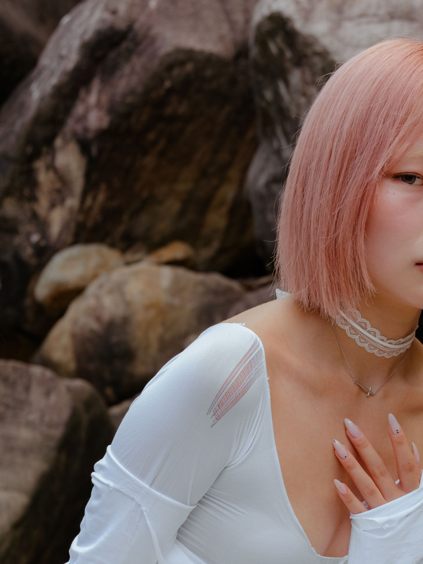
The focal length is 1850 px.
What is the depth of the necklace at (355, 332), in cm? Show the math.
Edge pixels: (275, 294), (414, 339)
Actual span ~ 12.9 cm
Span in pixels = sqrt((414 - 275)**2 + (339 - 294)**2) = 146 px
Depth = focal length * actual span / span in pixels = 1850 * 12.9 / 146 = 163.5 cm
